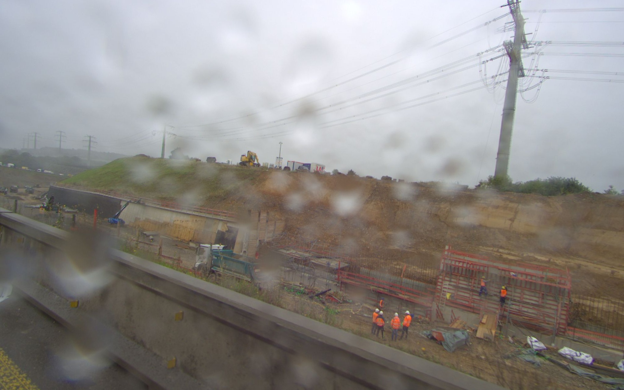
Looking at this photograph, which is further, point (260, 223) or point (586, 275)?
point (260, 223)

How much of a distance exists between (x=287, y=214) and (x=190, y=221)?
17.4m

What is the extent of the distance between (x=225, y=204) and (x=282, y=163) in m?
22.0

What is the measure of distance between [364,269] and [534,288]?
17.1 metres

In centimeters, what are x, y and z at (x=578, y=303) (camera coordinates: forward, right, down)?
(3148, 2602, 942)

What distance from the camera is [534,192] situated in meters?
63.0

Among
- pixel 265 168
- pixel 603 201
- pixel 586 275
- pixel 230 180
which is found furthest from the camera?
pixel 265 168

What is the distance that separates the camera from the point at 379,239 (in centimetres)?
5085

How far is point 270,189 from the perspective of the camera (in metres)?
61.1

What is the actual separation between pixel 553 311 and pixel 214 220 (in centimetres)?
4564

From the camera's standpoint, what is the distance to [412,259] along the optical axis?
45.6m

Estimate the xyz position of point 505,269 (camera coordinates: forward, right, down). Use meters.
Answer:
(28.68, 17.19, 5.63)

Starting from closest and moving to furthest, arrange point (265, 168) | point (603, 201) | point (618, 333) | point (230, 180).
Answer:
point (618, 333) → point (603, 201) → point (230, 180) → point (265, 168)

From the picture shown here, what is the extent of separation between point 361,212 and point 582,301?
32455mm

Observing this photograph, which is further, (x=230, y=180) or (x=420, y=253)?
(x=230, y=180)

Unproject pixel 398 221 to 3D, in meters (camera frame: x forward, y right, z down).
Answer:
(56.21, 14.85, 3.03)

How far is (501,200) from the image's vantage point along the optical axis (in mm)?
53863

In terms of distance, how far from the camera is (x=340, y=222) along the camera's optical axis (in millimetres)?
57150

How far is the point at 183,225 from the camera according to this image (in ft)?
193

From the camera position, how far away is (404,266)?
1586 inches

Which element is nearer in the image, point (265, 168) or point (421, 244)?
point (421, 244)

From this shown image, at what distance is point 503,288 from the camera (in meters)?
28.7

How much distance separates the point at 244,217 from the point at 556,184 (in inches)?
2506
